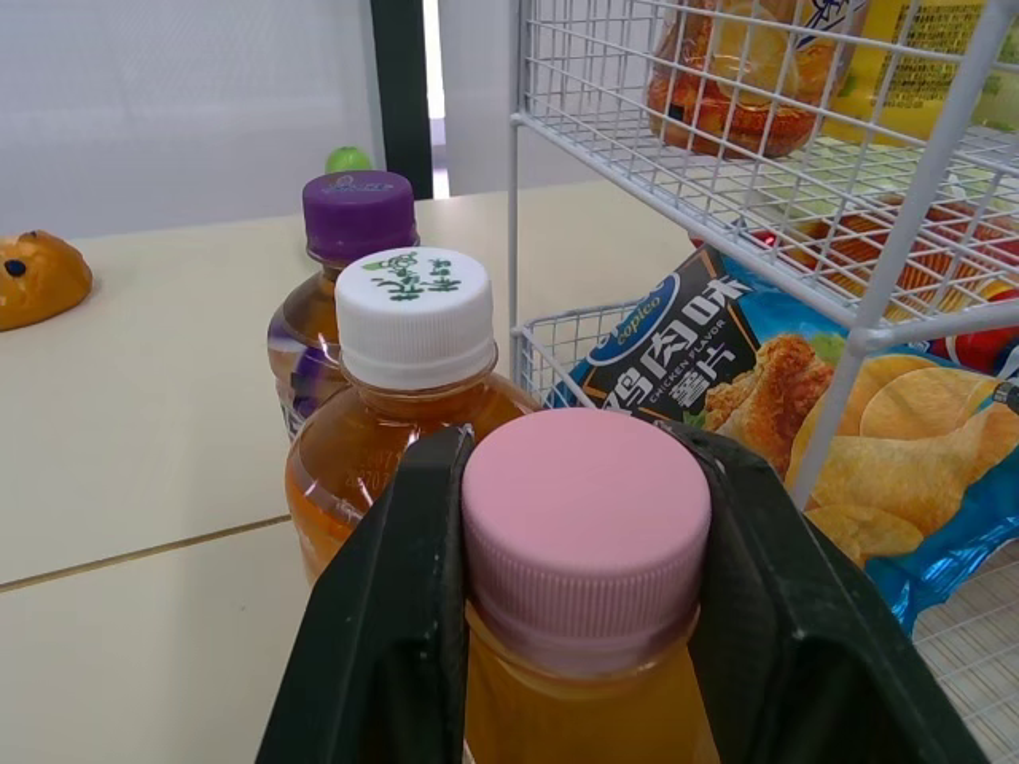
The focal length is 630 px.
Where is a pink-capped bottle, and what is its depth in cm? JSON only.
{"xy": [589, 505], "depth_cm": 7.4}
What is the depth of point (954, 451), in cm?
17.2
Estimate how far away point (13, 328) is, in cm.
40.1
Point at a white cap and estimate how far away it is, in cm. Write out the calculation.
Location: (411, 303)
Edge pixels: (339, 324), (491, 312)
Size in the image = √((491 - 339)² + (324 - 312)²) = 152 px
Actual size ≈ 2.7 cm
Distance = focal length × actual size / size in the image = 630 × 2.7 / 152 = 11.2 cm
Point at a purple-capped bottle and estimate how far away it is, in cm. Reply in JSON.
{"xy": [359, 214], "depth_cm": 15.7}
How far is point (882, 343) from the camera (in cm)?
10.2
